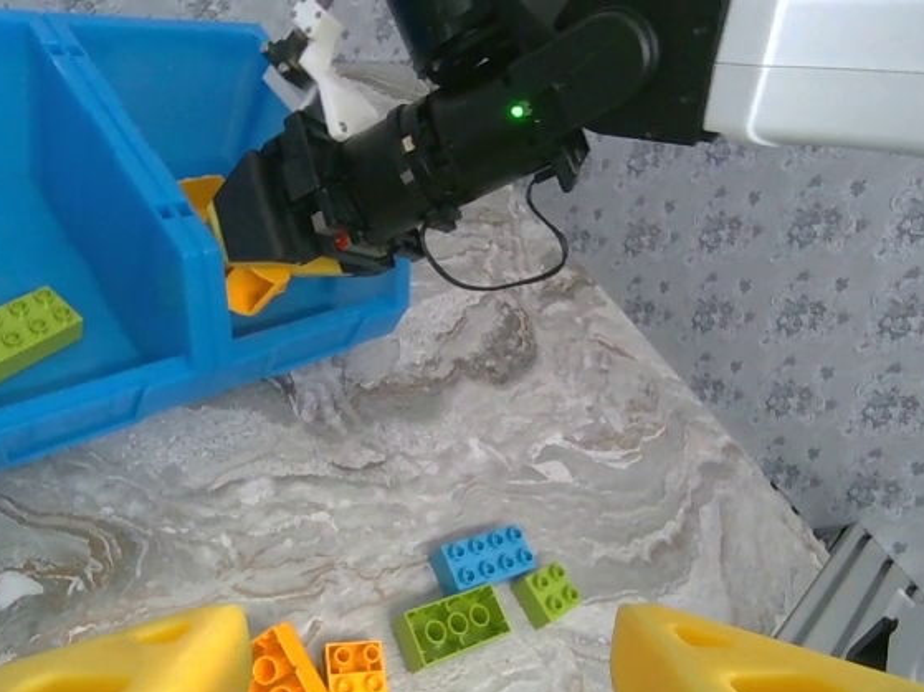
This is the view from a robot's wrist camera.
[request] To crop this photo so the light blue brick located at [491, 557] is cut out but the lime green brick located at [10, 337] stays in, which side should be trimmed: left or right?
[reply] right
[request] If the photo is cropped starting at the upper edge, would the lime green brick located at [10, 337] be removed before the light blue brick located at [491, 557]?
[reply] yes
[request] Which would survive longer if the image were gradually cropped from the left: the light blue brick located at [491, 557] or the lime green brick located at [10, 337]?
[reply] the light blue brick
